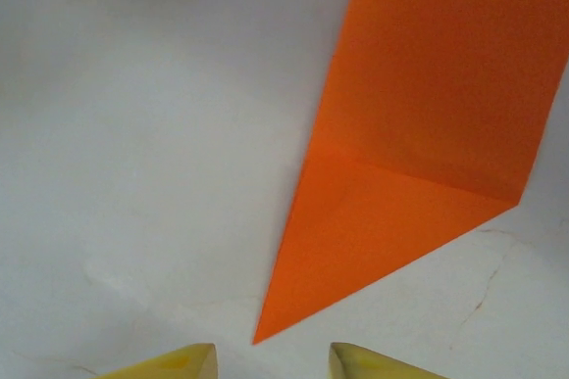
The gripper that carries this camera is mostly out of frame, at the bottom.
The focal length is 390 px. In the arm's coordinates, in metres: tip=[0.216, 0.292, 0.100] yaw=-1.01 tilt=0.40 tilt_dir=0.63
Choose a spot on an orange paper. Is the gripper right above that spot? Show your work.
Orange paper: at (417, 137)
Going straight down, the gripper lands at: (277, 283)
Gap right in the picture ≈ 0.062 m
Gap up in the picture ≈ 0.067 m
Picture right, in the arm's axes = (cos(yaw), sin(yaw)) = (cos(-1.01), sin(-1.01)) = (0.532, -0.847)
Picture up, in the arm's axes = (-sin(yaw), cos(yaw)) = (0.847, 0.532)
Move = gap right * picture right + gap up * picture up = 0.062 * (0.532, -0.847) + 0.067 * (0.847, 0.532) = (0.090, -0.017) m
Goal = tip + move = (0.216, 0.292) + (0.090, -0.017) = (0.306, 0.275) m
Length of the move = sqrt(0.090^2 + (-0.017)^2) = 0.092 m
Lined up (within 0.02 m)? 0.092 >= 0.02, so no
